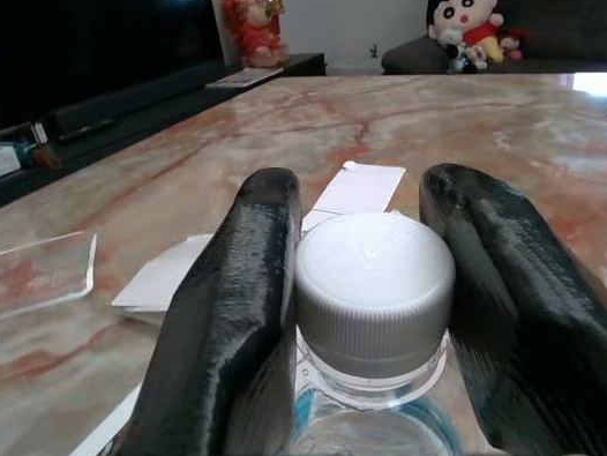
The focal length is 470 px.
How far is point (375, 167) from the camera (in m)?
0.414
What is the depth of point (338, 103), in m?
0.778
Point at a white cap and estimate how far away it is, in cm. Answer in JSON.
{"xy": [373, 271], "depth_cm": 7.3}
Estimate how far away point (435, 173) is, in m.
0.087
